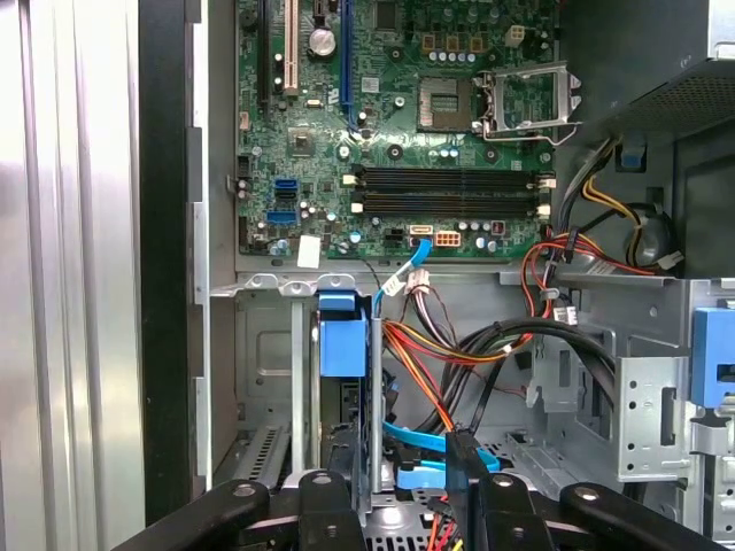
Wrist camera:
(1) If I'm looking through this camera, how far away is the spot at pixel <13, 299> (inches)?
Solution: Roughly 13.9 inches
(2) So which is further, the spot at pixel <170, 309> or the spot at pixel <422, 175>?
Solution: The spot at pixel <422, 175>
(3) How far away from the viewer does the spot at pixel <201, 321> sit (inches)?
Solution: Roughly 7.9 inches
(4) What's the straight distance from the spot at pixel <714, 458> over to the spot at pixel <13, 299> (inches)?
Solution: Roughly 18.6 inches
(5) How far away does the spot at pixel <502, 504> sit from the point where this was shot (inches)?
Solution: Roughly 3.9 inches
